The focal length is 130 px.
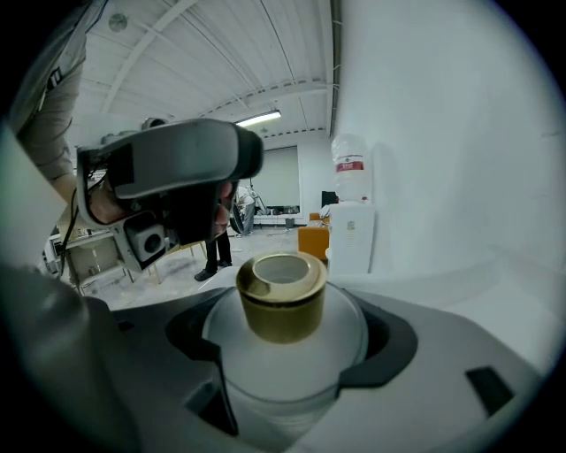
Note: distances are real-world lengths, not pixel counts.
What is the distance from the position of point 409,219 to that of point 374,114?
0.754 m

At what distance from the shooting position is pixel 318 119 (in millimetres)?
2838

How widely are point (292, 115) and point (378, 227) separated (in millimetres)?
3269

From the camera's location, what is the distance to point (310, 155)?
3.624 metres

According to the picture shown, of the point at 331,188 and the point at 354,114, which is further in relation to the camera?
the point at 331,188

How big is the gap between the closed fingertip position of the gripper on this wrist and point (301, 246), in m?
1.611

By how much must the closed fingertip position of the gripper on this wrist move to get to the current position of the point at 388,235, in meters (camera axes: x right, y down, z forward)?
(0.577, 0.003, 0.533)

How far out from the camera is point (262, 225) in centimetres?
443.1

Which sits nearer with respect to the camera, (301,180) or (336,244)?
(336,244)

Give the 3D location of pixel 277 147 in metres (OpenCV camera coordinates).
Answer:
(-0.265, -2.437, 3.829)

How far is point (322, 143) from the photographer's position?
11.398 feet

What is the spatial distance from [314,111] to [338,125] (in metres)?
0.749

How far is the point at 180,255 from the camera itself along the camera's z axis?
239.5cm

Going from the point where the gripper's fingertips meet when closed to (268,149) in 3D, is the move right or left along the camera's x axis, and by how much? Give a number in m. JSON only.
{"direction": "left", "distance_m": 0.544}

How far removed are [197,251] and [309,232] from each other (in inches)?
96.06

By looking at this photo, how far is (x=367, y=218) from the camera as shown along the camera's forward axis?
784 millimetres

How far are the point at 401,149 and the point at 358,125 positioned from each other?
0.862m

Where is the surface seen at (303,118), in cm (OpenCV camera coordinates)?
(44.3, -265.9, 278.9)

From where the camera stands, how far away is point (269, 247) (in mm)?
2715

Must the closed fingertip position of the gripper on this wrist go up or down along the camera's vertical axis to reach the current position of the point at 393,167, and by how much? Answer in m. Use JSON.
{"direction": "up", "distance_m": 0.357}

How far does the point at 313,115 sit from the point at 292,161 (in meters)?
1.454

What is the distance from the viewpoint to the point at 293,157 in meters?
3.816

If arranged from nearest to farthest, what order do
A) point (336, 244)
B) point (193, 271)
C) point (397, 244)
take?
point (397, 244), point (336, 244), point (193, 271)

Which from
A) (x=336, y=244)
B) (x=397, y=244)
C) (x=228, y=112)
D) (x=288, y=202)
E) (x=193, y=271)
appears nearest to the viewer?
(x=397, y=244)

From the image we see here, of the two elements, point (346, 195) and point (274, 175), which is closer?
point (346, 195)

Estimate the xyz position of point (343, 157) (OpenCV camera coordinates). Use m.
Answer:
(0.388, -0.456, 0.809)

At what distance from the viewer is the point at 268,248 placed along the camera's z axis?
8.821 feet
